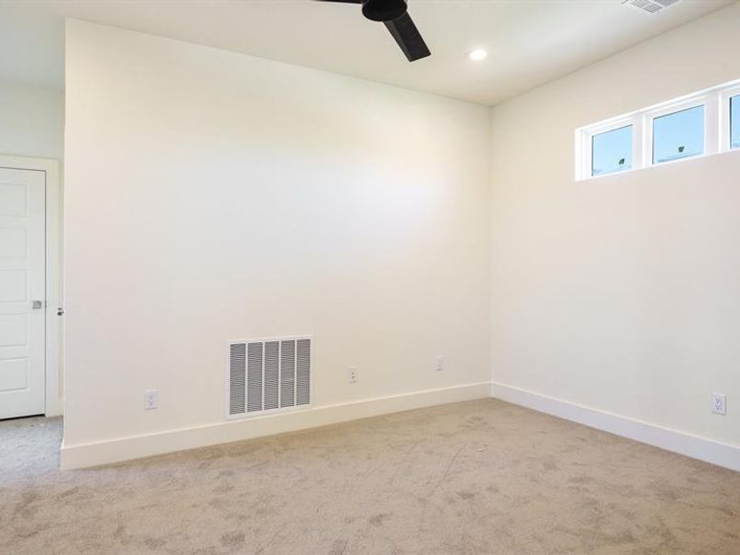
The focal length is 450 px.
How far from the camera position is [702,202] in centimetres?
300

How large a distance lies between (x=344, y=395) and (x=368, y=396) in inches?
9.0

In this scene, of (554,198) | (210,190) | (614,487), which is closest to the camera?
(614,487)

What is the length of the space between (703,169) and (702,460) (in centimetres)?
181

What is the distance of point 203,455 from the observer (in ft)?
9.42

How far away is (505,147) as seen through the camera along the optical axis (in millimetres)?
4362

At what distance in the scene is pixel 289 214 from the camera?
3.42m

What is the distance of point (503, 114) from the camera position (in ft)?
14.3

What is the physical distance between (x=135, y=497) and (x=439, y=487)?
162cm

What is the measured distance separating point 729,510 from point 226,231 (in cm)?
326

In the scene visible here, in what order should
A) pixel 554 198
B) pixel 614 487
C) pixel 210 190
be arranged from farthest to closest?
pixel 554 198, pixel 210 190, pixel 614 487

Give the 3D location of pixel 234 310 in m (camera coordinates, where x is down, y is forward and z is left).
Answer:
(0.23, 3.20, 0.98)

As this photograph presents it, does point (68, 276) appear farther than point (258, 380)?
No

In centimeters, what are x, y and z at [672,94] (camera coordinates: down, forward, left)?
(-120, 312, -198)

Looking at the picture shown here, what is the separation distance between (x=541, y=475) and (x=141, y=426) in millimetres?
2481

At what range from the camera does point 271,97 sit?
3342 millimetres

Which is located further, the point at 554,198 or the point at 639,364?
the point at 554,198

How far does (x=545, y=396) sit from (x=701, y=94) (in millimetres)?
2456

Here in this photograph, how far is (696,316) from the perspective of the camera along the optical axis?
3.03m

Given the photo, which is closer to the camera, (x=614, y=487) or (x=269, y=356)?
(x=614, y=487)

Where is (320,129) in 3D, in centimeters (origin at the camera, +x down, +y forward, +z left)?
(-117, 355, 40)

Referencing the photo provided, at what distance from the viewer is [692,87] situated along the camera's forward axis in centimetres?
303

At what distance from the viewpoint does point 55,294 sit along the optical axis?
12.1 ft
